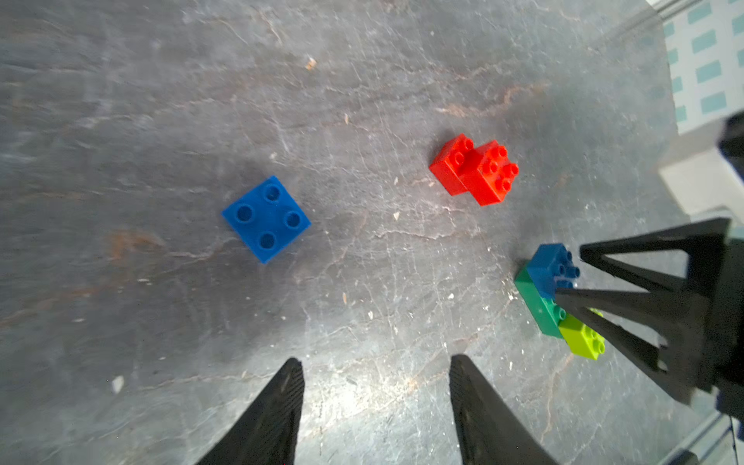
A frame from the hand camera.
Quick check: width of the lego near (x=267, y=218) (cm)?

~3.2 cm

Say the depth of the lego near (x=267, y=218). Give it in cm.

~13.3 cm

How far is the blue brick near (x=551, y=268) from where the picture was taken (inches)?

~8.4 in

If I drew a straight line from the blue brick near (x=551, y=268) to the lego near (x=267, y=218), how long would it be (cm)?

~22.0 cm

